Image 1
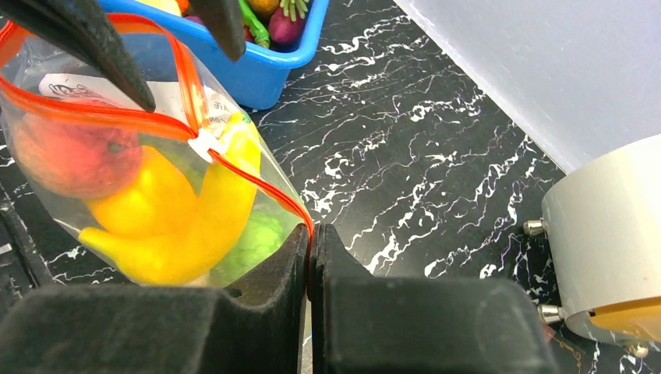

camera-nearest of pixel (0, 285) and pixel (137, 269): pixel (137, 269)
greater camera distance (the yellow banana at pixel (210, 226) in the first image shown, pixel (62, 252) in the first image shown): pixel (62, 252) in the first image shown
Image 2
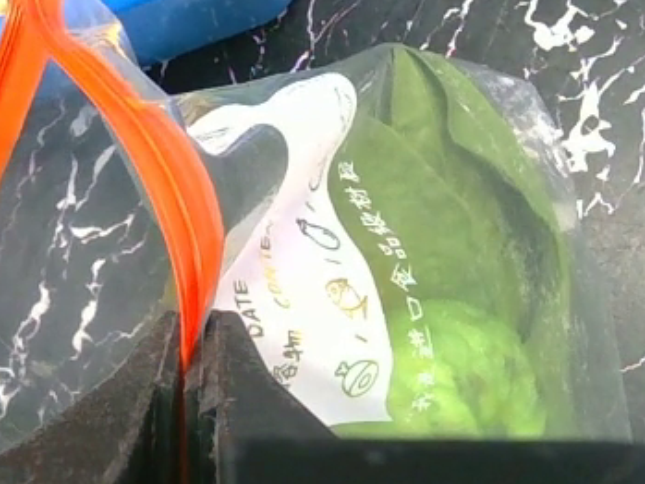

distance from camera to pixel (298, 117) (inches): 6.9
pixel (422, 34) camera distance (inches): 15.3
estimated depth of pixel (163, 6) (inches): 13.2
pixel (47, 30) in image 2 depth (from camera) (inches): 6.3
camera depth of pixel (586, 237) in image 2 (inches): 14.0
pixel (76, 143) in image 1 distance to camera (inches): 6.7
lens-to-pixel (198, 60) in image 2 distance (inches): 16.9
